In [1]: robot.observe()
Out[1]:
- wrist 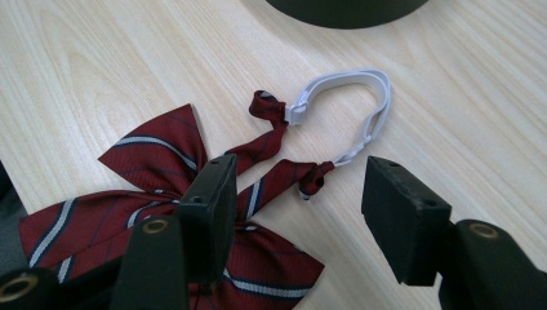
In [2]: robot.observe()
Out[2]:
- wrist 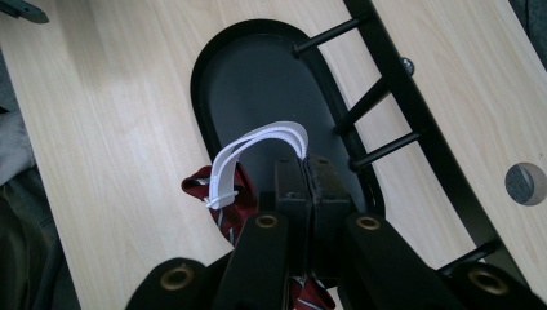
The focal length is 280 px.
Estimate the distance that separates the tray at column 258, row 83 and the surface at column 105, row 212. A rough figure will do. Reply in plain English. My estimate is 23 cm.
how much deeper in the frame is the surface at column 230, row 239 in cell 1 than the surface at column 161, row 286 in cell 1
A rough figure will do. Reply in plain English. My estimate is 4 cm.
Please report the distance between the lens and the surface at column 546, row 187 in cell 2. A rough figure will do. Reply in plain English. Estimated at 32 cm.
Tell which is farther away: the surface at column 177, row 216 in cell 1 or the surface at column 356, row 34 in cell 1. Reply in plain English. The surface at column 356, row 34 in cell 1 is farther.
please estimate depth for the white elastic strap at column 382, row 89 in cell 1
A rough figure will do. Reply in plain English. The camera is 16 cm from the white elastic strap at column 382, row 89 in cell 1.
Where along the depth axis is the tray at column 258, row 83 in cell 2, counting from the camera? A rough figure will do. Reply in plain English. It's roughly 33 cm from the lens.
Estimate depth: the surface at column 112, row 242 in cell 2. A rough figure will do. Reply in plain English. The depth is 31 cm.
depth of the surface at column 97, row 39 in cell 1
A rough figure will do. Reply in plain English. Depth: 19 cm.
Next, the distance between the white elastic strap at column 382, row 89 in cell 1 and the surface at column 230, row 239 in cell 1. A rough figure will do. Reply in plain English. Best guess: 13 cm.
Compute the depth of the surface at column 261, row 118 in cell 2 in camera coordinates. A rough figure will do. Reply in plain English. Roughly 33 cm from the viewpoint.
